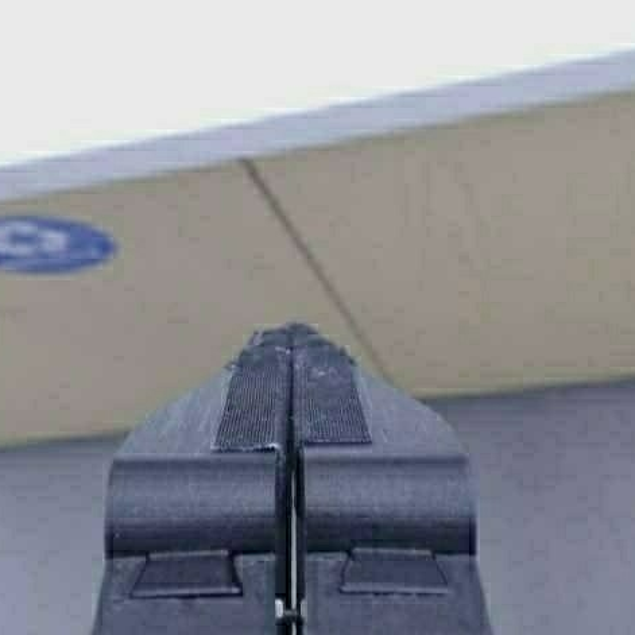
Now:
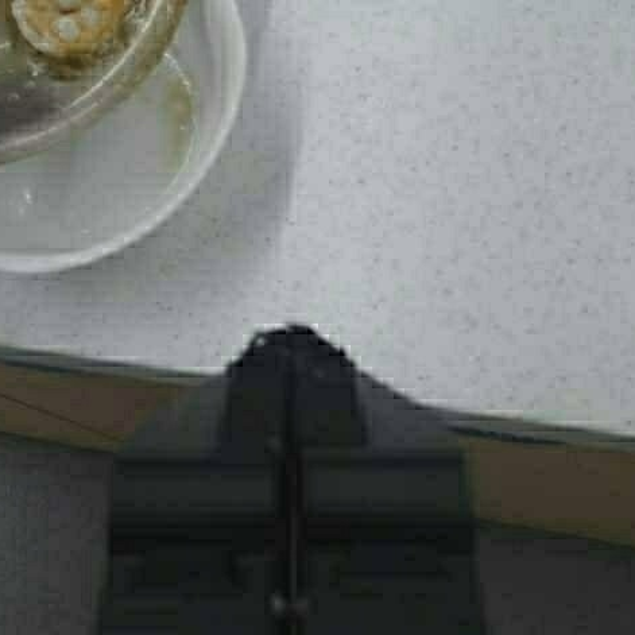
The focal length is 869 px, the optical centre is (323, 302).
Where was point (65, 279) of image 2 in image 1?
out of view
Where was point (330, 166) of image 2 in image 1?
out of view
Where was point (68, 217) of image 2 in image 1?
out of view
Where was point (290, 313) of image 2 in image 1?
out of view
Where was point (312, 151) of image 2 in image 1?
out of view
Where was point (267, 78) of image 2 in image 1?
out of view
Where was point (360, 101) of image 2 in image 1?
out of view
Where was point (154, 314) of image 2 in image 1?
out of view
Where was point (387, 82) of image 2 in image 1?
out of view
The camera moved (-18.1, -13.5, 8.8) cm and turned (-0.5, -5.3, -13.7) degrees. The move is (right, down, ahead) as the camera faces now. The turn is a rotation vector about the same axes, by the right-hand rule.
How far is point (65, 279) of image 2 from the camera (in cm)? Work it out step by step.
Same point in image 1: out of view, so can't triangulate
Depth ≈ 35.8 cm
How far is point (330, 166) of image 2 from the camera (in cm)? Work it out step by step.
Same point in image 1: out of view, so can't triangulate
Depth ≈ 34.8 cm
